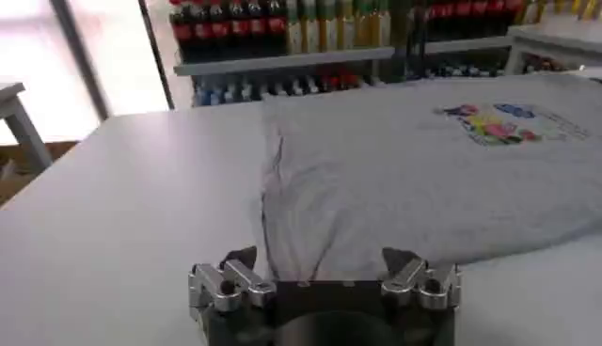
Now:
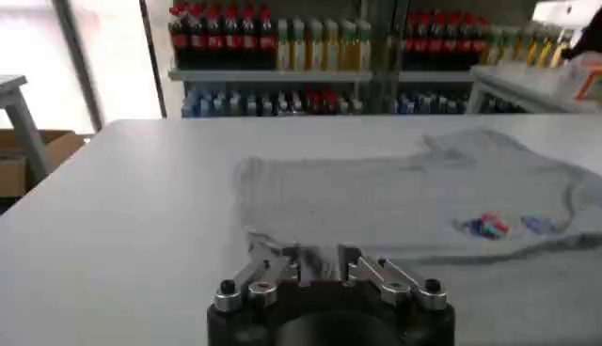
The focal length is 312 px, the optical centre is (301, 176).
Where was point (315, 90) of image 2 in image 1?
[332, 74]
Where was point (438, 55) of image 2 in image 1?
[467, 19]
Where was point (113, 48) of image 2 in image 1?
[117, 51]
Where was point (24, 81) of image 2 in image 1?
[22, 88]
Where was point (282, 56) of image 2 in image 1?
[294, 38]
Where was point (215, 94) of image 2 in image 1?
[226, 87]
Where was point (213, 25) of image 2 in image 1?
[217, 11]
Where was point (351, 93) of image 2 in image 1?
[371, 73]
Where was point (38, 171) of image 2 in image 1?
hidden
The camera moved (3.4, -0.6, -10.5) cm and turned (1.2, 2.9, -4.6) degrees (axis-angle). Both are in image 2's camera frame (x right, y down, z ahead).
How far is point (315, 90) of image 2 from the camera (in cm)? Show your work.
Match in image 1: (332, 74)
Lens distortion: small
With the camera's turn undone = (332, 74) rotated by (-1.2, -2.9, 4.6) degrees = (324, 84)
Disparity in x = 324 - 315 = 9 px, too small to triangulate
Estimated depth: about 154.2 cm
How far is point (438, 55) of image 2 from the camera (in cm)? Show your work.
Match in image 1: (467, 19)
Lens distortion: small
With the camera's turn undone = (467, 19) rotated by (-1.2, -2.9, 4.6) degrees = (457, 44)
Disparity in x = 457 - 438 = 19 px
Pixels from centre = 457 - 301 = 156 px
Depth = (focal length * move right - pixels from centre * move ahead) / disparity = (312 * 3.4 - 156 * (-10.5)) / 19 = (1060.8 - (-1638)) / 19 = 2698.8 / 19 = 142.0 cm
